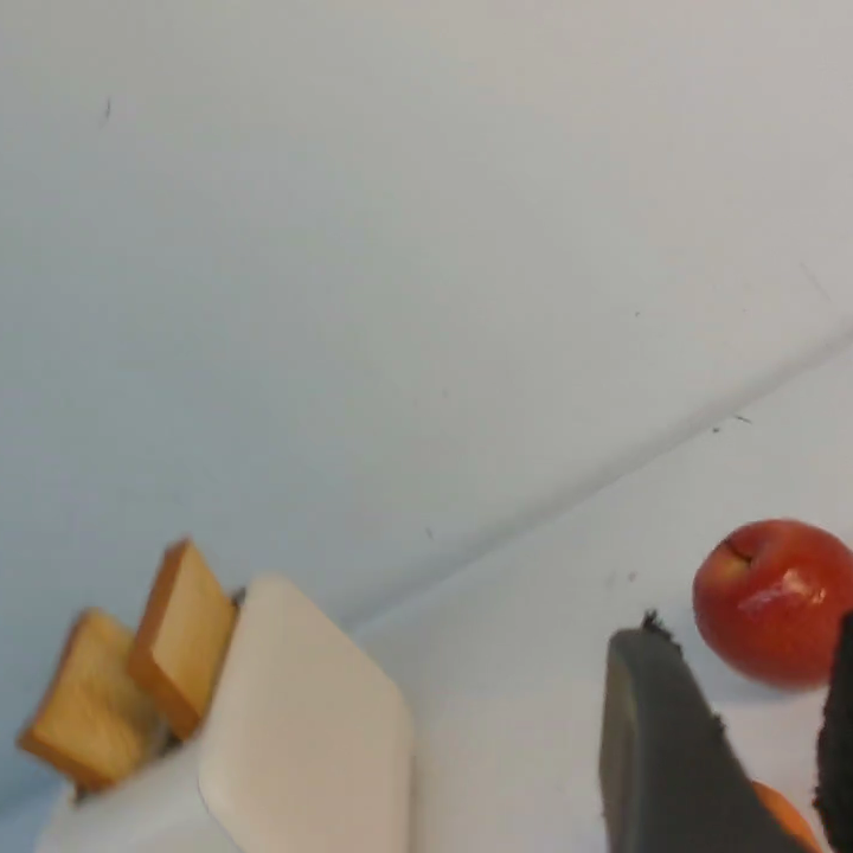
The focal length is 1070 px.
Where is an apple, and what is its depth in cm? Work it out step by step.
Pixel: (781, 592)
Opposite edges: (738, 672), (814, 526)
Size in pixels = √((814 - 738)² + (672 - 526)²) = 165 px
Real size ≈ 7.6 cm
Depth = focal length × real size / size in pixels = 1070 × 7.6 / 165 = 49.3 cm
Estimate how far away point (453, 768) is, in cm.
64.7
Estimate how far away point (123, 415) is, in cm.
76.1
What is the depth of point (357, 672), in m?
0.639
